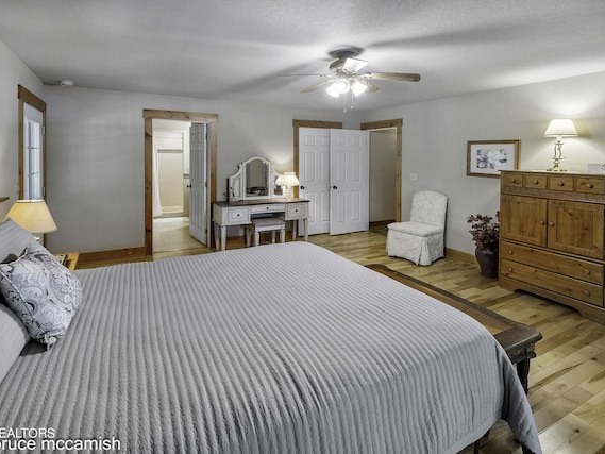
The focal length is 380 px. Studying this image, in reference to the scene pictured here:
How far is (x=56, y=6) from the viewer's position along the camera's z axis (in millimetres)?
2261

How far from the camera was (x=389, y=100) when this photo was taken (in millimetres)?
5650

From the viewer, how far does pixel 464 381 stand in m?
1.45

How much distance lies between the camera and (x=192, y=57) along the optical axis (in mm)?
3314

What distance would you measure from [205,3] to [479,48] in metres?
2.12

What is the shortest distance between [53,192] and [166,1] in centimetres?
362

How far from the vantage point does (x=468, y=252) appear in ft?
17.2

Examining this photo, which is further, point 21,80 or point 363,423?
point 21,80

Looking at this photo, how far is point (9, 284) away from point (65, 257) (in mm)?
1897

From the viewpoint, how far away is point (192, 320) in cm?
159

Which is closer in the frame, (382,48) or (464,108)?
(382,48)

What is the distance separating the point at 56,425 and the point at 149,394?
0.73 ft

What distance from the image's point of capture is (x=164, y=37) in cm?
278

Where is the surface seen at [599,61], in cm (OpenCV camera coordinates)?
(261, -146, 334)

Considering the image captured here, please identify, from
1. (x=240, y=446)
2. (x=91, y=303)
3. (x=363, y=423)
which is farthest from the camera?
(x=91, y=303)

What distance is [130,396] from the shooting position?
3.47ft

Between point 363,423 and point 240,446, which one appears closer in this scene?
point 240,446

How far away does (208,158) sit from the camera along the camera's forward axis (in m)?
5.77

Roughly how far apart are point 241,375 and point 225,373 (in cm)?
5

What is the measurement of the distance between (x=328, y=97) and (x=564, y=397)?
434 centimetres

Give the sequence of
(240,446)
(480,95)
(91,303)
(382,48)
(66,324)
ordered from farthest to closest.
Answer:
(480,95), (382,48), (91,303), (66,324), (240,446)

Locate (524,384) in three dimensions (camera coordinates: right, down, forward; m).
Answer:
(1.20, 0.85, 2.05)

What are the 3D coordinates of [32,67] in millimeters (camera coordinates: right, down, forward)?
(-2680, -1582, 3731)
